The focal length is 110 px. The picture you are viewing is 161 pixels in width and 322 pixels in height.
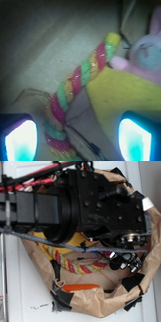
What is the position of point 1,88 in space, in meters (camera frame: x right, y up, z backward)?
(-0.078, -0.008, -0.103)

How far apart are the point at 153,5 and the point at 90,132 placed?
0.457ft

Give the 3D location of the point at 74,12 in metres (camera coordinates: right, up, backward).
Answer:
(-0.005, 0.065, -0.104)

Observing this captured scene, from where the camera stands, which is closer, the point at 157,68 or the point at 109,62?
the point at 157,68

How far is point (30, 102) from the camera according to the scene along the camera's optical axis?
0.348ft

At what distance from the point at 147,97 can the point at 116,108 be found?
2.4 centimetres

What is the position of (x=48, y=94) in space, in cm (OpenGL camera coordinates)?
(-3.2, -1.4, -10.7)

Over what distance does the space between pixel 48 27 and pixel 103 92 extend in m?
0.078

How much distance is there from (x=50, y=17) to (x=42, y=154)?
0.445 ft

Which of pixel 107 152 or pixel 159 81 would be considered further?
pixel 107 152

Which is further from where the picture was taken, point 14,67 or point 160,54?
point 14,67

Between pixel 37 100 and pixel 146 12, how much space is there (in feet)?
0.453

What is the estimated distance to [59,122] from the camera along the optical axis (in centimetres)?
9.5

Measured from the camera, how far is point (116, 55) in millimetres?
103

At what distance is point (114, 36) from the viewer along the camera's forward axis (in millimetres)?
97

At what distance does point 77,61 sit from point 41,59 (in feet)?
0.116

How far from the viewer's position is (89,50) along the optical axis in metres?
0.106

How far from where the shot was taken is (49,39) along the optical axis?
0.104 m

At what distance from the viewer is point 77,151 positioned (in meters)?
0.106

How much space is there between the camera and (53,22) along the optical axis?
0.333 feet

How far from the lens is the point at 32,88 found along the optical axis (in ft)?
0.349
